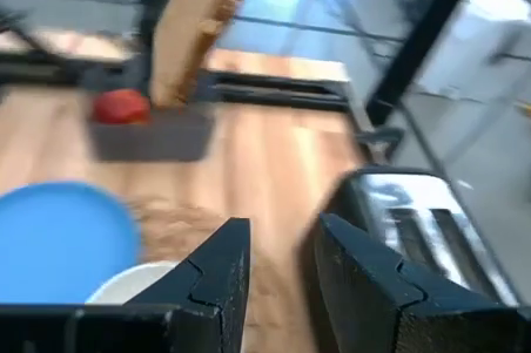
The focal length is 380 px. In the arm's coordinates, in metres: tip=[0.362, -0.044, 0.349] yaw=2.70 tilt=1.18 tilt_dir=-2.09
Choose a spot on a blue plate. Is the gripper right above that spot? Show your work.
Blue plate: at (46, 243)
Where the gripper would land: below the picture
Gap right in the picture: about -0.191 m
Gap up in the picture: about 0.186 m
Picture right, in the arm's axes = (cos(yaw), sin(yaw)) = (cos(2.70), sin(2.70)) = (-0.904, 0.427)
Picture up, in the arm's axes = (-sin(yaw), cos(yaw)) = (-0.427, -0.904)
Move = gap right * picture right + gap up * picture up = -0.191 * (-0.904, 0.427) + 0.186 * (-0.427, -0.904) = (0.093, -0.250) m
Goal = tip + move = (0.362, -0.044) + (0.093, -0.250) = (0.455, -0.294) m
Length of the move = sqrt(0.093^2 + (-0.250)^2) = 0.267 m
Lined up (within 0.02 m)? 0.267 >= 0.02, so no
